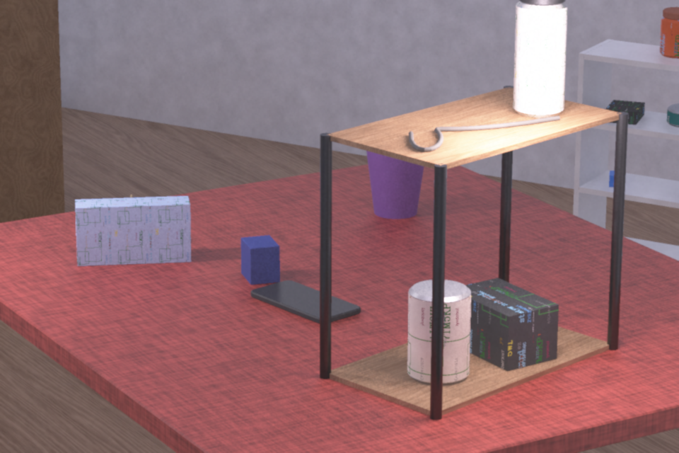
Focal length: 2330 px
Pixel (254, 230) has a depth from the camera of 3.4 m.
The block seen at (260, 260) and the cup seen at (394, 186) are 0.3 m apart.
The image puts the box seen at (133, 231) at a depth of 3.2 m.
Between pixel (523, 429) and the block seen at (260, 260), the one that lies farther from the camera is the block seen at (260, 260).
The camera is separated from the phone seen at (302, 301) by 3.0 m.
